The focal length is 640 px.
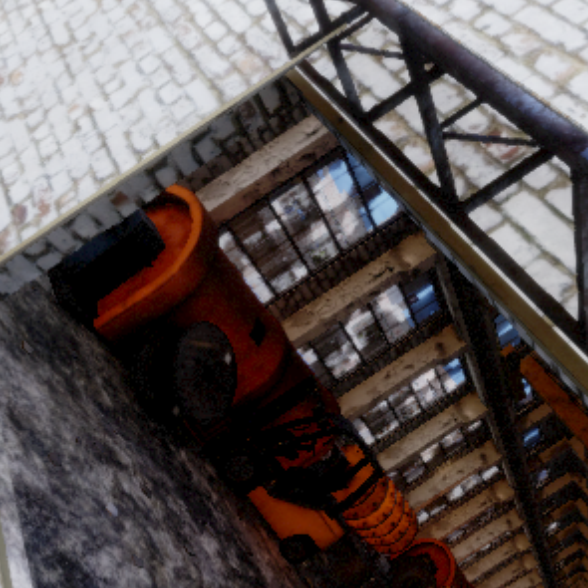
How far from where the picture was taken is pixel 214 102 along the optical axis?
22.7 ft

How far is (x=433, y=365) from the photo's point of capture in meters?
20.3

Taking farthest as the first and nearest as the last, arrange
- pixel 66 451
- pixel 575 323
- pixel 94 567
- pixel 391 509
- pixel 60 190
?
pixel 391 509 > pixel 60 190 > pixel 66 451 > pixel 94 567 > pixel 575 323

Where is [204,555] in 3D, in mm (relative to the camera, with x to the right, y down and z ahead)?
(-1120, 3308, 7699)

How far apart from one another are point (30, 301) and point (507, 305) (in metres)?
6.40

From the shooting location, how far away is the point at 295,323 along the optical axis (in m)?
17.3

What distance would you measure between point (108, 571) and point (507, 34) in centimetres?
578

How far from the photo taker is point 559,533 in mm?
39271

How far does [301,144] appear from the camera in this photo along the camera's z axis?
1394cm

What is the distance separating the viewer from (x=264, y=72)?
6864 mm

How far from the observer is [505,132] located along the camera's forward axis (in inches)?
197

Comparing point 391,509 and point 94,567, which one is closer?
point 94,567

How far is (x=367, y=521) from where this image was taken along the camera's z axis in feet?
58.9

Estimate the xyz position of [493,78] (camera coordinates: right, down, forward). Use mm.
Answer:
(917, -935, 3037)

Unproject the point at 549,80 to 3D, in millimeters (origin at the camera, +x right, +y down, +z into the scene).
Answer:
(1998, -1592, 5155)

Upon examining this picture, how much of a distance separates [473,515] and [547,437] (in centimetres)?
526

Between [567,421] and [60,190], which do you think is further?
[567,421]

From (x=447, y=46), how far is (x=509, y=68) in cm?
241

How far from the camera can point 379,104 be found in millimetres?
5688

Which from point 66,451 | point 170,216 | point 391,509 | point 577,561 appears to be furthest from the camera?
point 577,561

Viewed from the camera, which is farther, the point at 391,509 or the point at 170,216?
the point at 391,509

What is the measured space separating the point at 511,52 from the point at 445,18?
901mm

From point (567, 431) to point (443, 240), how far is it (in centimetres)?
2838
